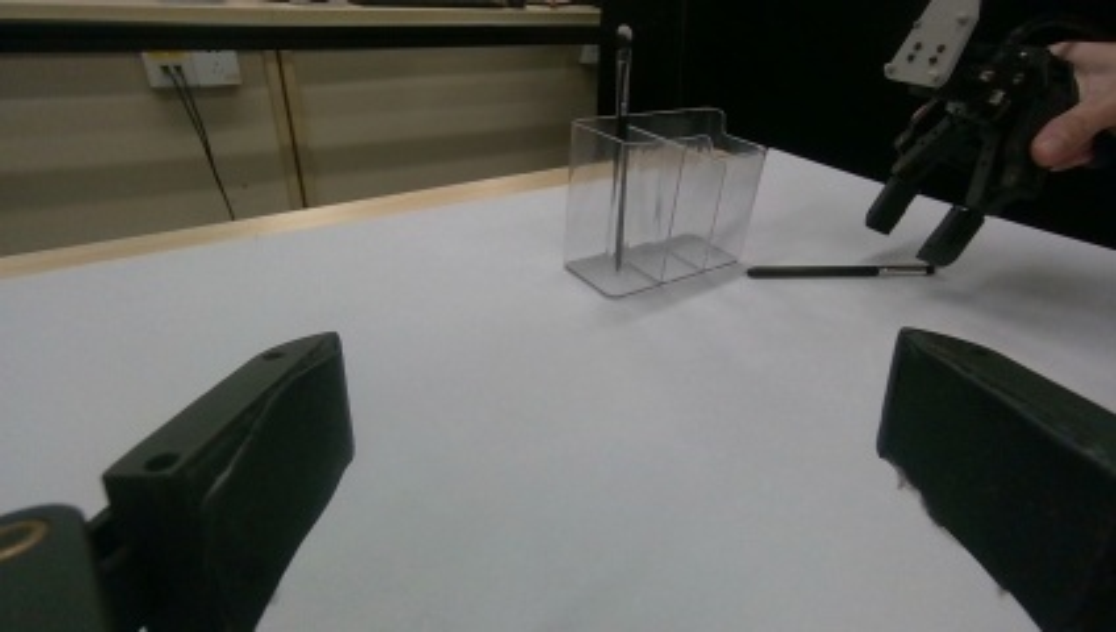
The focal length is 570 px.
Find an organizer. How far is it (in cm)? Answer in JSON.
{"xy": [664, 185], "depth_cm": 34.3}
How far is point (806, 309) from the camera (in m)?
0.373
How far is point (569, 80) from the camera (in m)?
1.757
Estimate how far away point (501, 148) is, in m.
1.723
